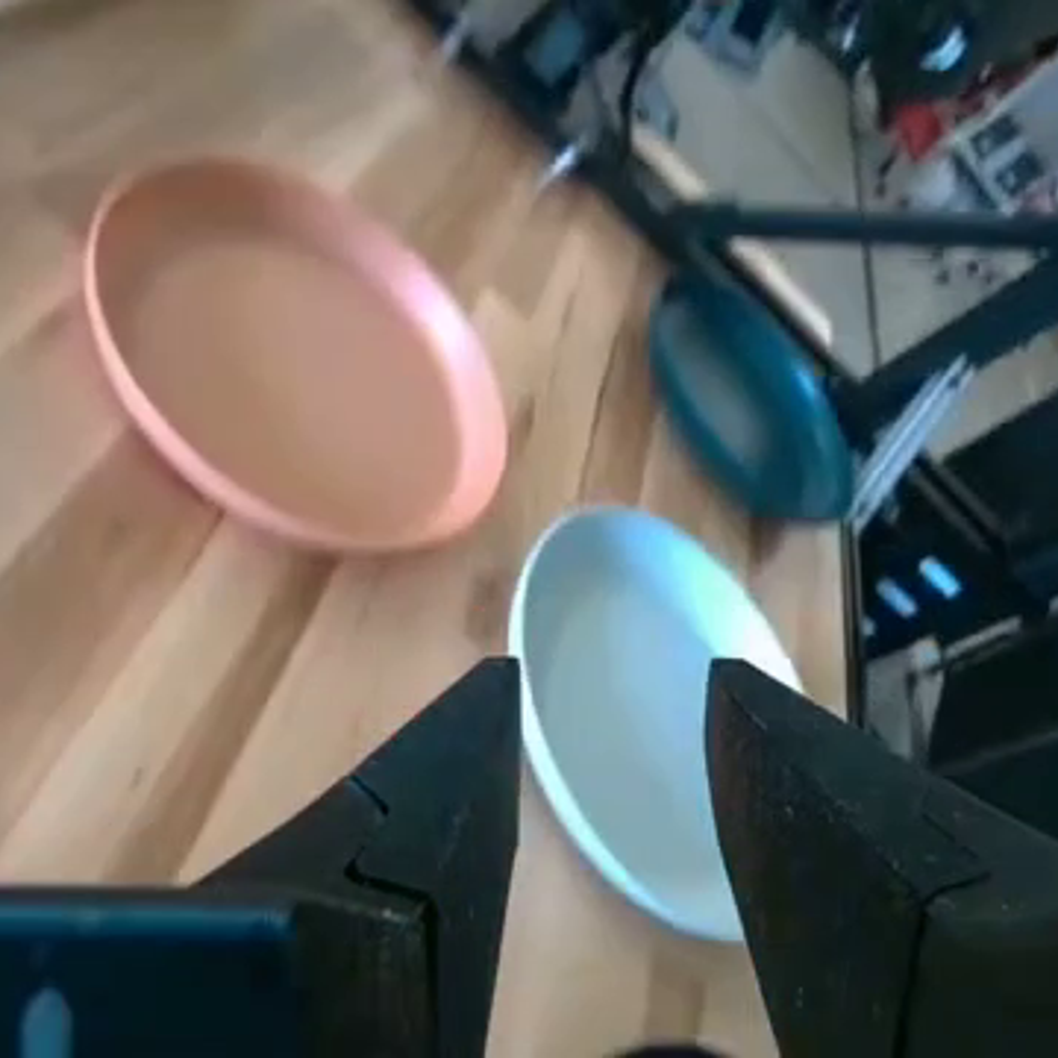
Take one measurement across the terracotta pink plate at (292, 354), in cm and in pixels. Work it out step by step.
Real size: about 18.6 cm
Opposite edges: (104, 198), (474, 516)
Size in pixels = sqrt((474 - 104)^2 + (516 - 198)^2) = 488 px
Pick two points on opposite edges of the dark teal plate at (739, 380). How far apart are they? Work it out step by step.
Real size: about 19.4 cm
Opposite edges: (670, 280), (820, 519)
Size in pixels = sqrt((820 - 670)^2 + (519 - 280)^2) = 282 px
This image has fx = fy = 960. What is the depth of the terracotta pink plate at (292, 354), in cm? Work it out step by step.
Depth = focal length * real size / size in pixels = 960 * 18.6 / 488 = 36.6 cm
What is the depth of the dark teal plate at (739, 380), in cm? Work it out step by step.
Depth = focal length * real size / size in pixels = 960 * 19.4 / 282 = 66.0 cm
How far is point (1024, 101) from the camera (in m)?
4.46
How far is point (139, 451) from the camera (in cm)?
32.7
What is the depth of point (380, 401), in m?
0.42
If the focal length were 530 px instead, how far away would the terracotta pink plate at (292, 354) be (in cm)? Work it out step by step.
Depth = focal length * real size / size in pixels = 530 * 18.6 / 488 = 20.2 cm
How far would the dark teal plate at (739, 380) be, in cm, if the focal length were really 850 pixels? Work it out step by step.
Depth = focal length * real size / size in pixels = 850 * 19.4 / 282 = 58.5 cm
